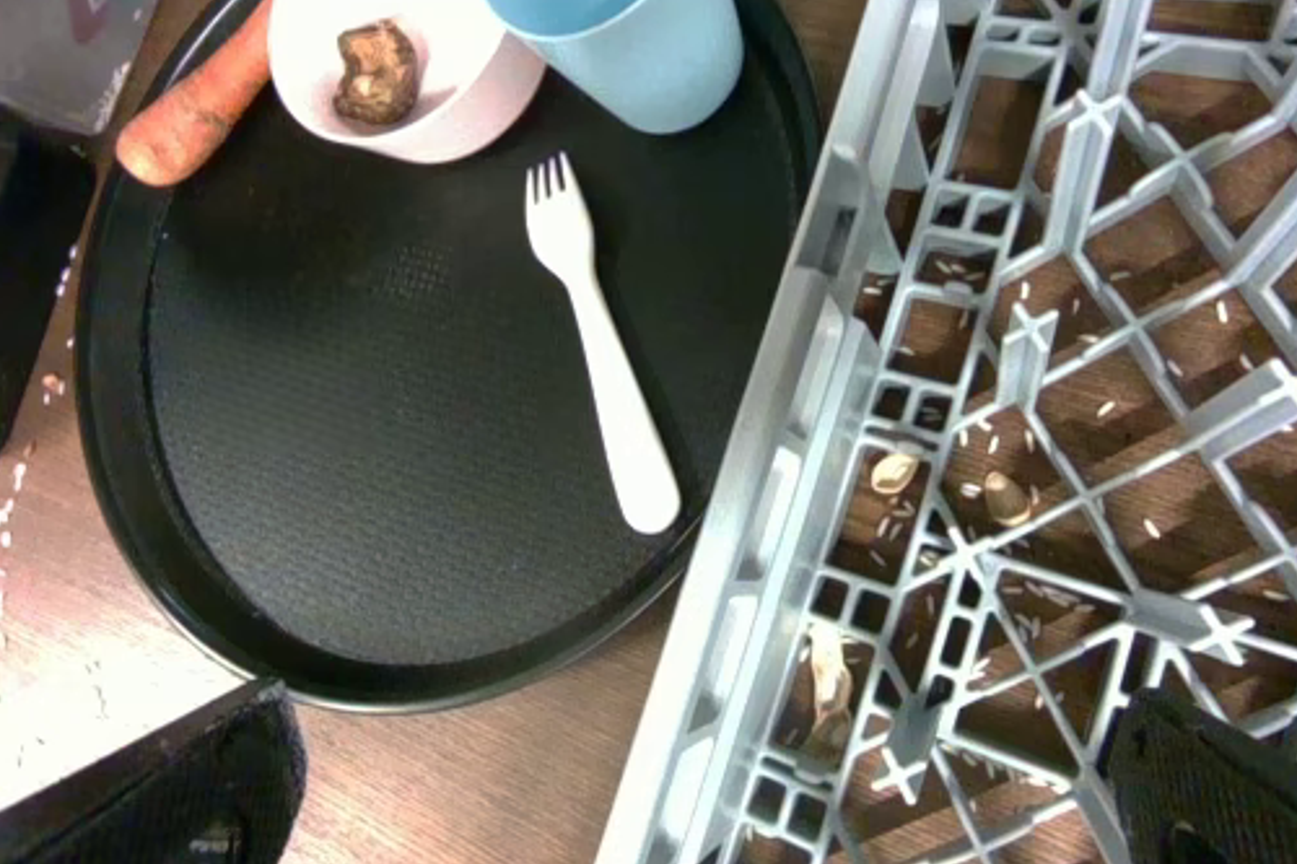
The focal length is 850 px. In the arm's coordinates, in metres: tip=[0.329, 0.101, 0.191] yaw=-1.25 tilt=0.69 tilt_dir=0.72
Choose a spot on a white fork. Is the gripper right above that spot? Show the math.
White fork: at (556, 211)
Where the gripper would land: (872, 640)
Error right in the picture ≈ -0.116 m
Error up in the picture ≈ 0.161 m
Picture right, in the arm's axes = (cos(yaw), sin(yaw)) = (cos(-1.25), sin(-1.25)) = (0.315, -0.949)
Picture up, in the arm's axes = (-sin(yaw), cos(yaw)) = (0.949, 0.315)
Move = error right × picture right + error up × picture up = -0.116 × (0.315, -0.949) + 0.161 × (0.949, 0.315) = (0.116, 0.161) m
New position = tip + move = (0.329, 0.101) + (0.116, 0.161) = (0.445, 0.262) m
Distance to move = √(0.116² + 0.161²) = 0.198 m
Lined up (within 0.02 m)? 0.198 ≥ 0.02, so no
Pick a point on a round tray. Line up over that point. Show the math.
Round tray: at (377, 538)
Where the gripper would land: (872, 640)
Error right in the picture ≈ -0.200 m
Error up in the picture ≈ 0.036 m
Picture right, in the arm's axes = (cos(yaw), sin(yaw)) = (cos(-1.25), sin(-1.25)) = (0.315, -0.949)
Picture up, in the arm's axes = (-sin(yaw), cos(yaw)) = (0.949, 0.315)
Move = error right × picture right + error up × picture up = -0.200 × (0.315, -0.949) + 0.036 × (0.949, 0.315) = (-0.029, 0.201) m
New position = tip + move = (0.329, 0.101) + (-0.029, 0.201) = (0.300, 0.302) m
Distance to move = √((-0.029)² + 0.201²) = 0.203 m
Lined up before moving (within 0.02 m)? 0.203 ≥ 0.02, so no
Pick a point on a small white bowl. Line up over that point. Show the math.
Small white bowl: at (315, 11)
Where the gripper would land: (872, 640)
Error right in the picture ≈ -0.220 m
Error up in the picture ≈ 0.255 m
Picture right, in the arm's axes = (cos(yaw), sin(yaw)) = (cos(-1.25), sin(-1.25)) = (0.315, -0.949)
Picture up, in the arm's axes = (-sin(yaw), cos(yaw)) = (0.949, 0.315)
Move = error right × picture right + error up × picture up = -0.220 × (0.315, -0.949) + 0.255 × (0.949, 0.315) = (0.173, 0.289) m
New position = tip + move = (0.329, 0.101) + (0.173, 0.289) = (0.502, 0.390) m
Distance to move = √(0.173² + 0.289²) = 0.337 m
Lined up before moving (within 0.02 m)? 0.337 ≥ 0.02, so no
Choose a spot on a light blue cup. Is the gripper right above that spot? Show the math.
Light blue cup: at (626, 19)
Where the gripper would land: (872, 640)
Error right in the picture ≈ -0.056 m
Error up in the picture ≈ 0.180 m
Picture right, in the arm's axes = (cos(yaw), sin(yaw)) = (cos(-1.25), sin(-1.25)) = (0.315, -0.949)
Picture up, in the arm's axes = (-sin(yaw), cos(yaw)) = (0.949, 0.315)
Move = error right × picture right + error up × picture up = -0.056 × (0.315, -0.949) + 0.180 × (0.949, 0.315) = (0.153, 0.110) m
New position = tip + move = (0.329, 0.101) + (0.153, 0.110) = (0.482, 0.211) m
Distance to move = √(0.153² + 0.110²) = 0.188 m
Lined up (within 0.02 m)? 0.188 ≥ 0.02, so no
